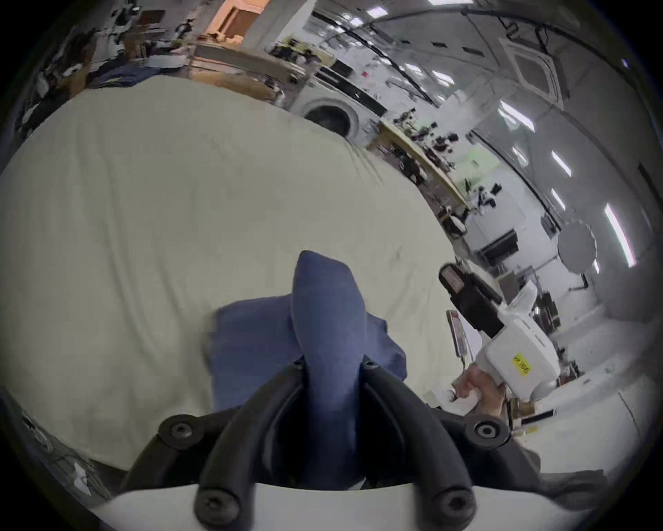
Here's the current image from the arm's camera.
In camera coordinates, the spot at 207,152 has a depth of 31.3 cm.
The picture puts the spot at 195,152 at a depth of 29.5 cm.
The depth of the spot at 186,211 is 23.8 cm.
